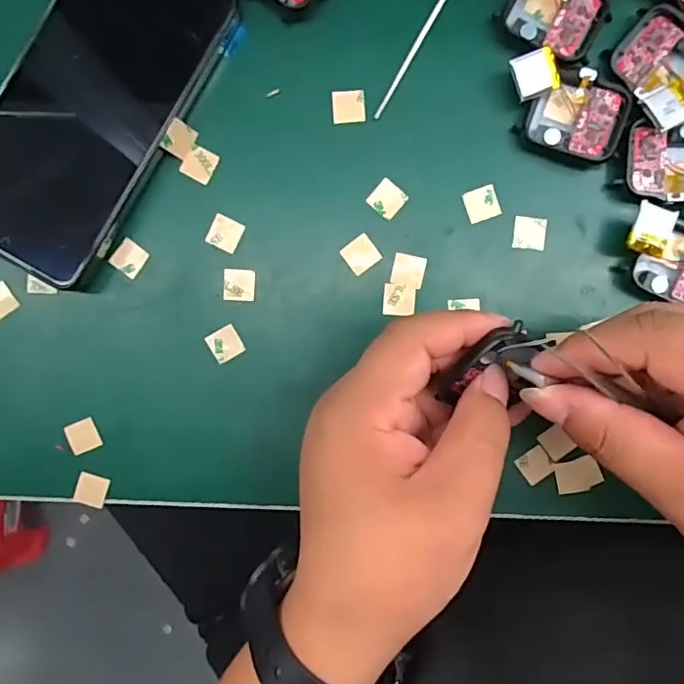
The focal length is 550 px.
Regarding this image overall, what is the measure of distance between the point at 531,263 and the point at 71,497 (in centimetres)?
25.7

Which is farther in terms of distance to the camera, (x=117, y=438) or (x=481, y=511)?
(x=117, y=438)

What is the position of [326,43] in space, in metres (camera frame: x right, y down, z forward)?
(-0.007, -0.145, 0.265)

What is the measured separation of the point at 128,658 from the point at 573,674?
1.887m

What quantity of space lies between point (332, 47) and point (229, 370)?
166 mm

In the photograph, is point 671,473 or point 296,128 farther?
point 296,128

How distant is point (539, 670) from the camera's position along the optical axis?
0.710 ft

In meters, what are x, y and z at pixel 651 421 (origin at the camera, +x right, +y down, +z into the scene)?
(0.109, 0.028, 0.194)

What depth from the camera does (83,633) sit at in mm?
1619

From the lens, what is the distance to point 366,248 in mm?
269

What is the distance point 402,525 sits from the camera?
191 millimetres

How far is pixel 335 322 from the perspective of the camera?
27.1cm

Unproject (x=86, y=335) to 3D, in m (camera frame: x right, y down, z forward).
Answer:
(-0.128, -0.003, 0.277)

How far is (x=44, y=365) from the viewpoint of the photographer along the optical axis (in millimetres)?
281

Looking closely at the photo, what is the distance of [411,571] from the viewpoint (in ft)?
0.629

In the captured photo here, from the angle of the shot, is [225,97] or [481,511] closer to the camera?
[481,511]

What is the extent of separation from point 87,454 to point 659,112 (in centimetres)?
31.7

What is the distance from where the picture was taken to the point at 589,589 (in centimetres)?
24.5

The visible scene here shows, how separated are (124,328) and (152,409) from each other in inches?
1.70

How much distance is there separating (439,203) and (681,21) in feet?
0.439

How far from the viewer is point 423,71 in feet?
0.864
